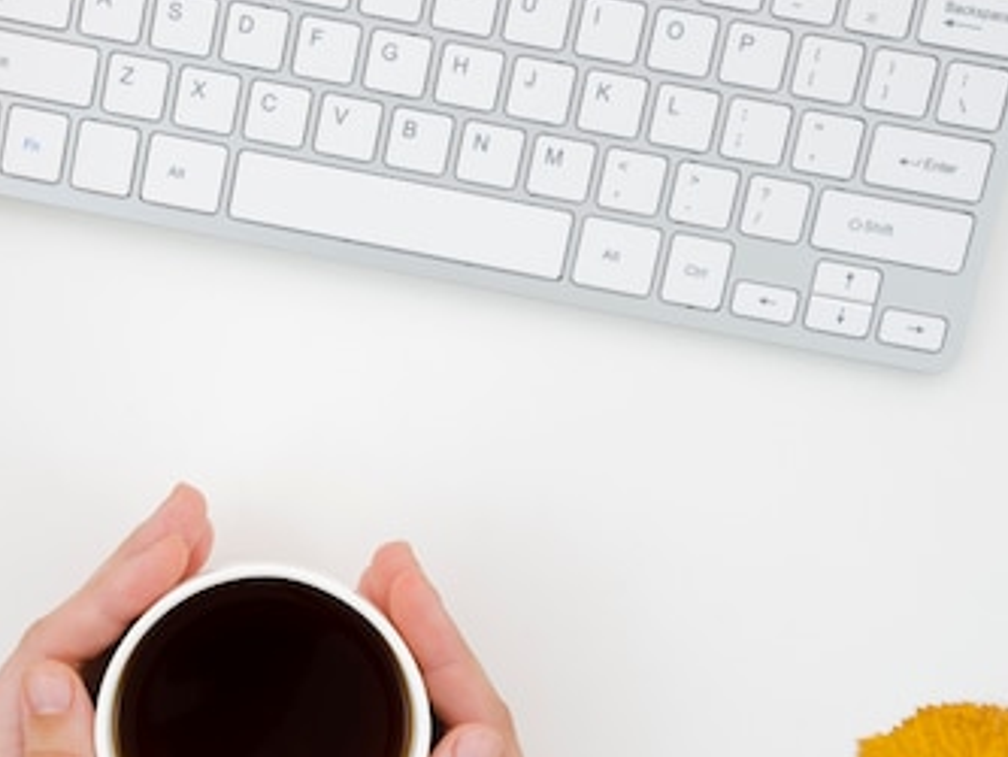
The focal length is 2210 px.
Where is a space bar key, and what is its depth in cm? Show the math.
Position in the image: (401, 216)
Endpoints: (234, 183), (567, 246)
Size in the image = sqrt((567 - 234)^2 + (246 - 183)^2) = 339 px
True size: about 8.8 cm
Distance = focal length * true size / size in the image = 2210 * 8.8 / 339 = 57.4 cm
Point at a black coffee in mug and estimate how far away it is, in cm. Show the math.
Position in the image: (261, 725)
Endpoints: (116, 746), (410, 700)
Size in the image = sqrt((410 - 116)^2 + (746 - 700)^2) = 298 px
True size: about 7.5 cm
Distance = focal length * true size / size in the image = 2210 * 7.5 / 298 = 55.6 cm
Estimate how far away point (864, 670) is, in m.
0.596
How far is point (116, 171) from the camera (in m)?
0.576
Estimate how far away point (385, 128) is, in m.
0.572
